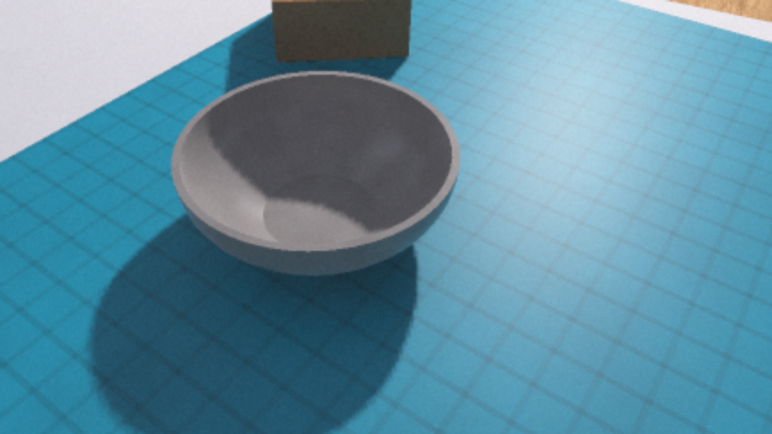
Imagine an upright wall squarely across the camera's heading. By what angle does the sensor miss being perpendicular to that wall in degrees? 46 deg
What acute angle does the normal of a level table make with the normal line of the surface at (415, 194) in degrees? 39 deg
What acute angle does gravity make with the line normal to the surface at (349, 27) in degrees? 90 deg
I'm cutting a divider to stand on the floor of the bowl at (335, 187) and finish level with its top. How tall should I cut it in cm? 3.9 centimetres
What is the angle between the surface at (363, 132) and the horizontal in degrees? 44 deg
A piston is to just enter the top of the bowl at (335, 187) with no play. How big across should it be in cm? 11.8 centimetres
